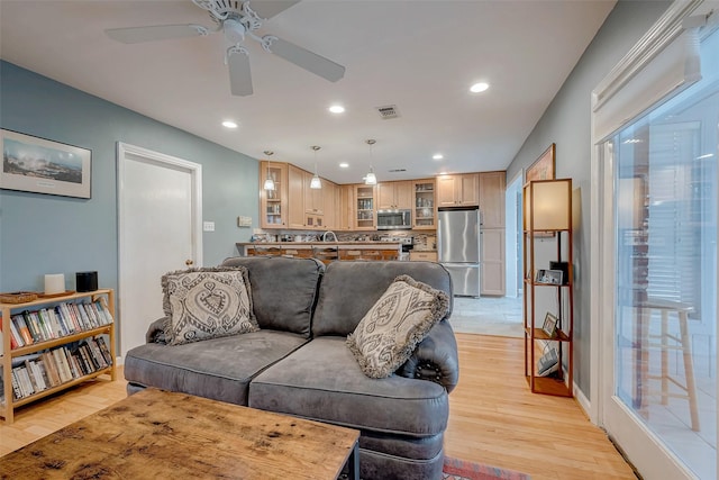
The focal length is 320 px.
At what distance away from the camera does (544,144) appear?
312 centimetres

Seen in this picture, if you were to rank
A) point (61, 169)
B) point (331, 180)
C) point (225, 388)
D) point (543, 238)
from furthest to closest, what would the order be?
point (331, 180) → point (543, 238) → point (61, 169) → point (225, 388)

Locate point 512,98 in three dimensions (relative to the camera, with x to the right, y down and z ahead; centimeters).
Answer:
(134, -124, 278)

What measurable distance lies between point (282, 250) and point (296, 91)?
2368 mm

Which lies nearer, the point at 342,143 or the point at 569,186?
the point at 569,186

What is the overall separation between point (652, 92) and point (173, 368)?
8.37ft

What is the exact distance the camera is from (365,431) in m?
1.35

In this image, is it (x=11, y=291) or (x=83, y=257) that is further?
(x=83, y=257)

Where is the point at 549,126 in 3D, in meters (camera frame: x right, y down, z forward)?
(1.73, -1.03, 2.89)

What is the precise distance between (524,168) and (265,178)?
3.65 metres

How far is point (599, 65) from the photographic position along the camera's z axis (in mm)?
1868

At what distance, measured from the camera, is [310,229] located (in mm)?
5730

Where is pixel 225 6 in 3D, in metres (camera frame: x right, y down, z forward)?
(-0.63, -1.09, 1.49)

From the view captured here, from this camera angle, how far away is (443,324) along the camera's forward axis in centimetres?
187

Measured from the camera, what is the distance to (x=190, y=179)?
12.2 ft

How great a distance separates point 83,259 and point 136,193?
2.57 ft

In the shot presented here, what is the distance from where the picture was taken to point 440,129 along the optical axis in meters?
3.59

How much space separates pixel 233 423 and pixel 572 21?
8.47 feet

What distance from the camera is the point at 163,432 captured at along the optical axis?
105 cm

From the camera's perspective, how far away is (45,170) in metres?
2.38

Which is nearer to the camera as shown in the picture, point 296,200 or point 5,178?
point 5,178

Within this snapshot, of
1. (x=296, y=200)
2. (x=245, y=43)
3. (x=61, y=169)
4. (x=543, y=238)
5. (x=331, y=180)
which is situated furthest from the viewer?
(x=331, y=180)

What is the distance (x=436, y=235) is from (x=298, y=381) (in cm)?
513
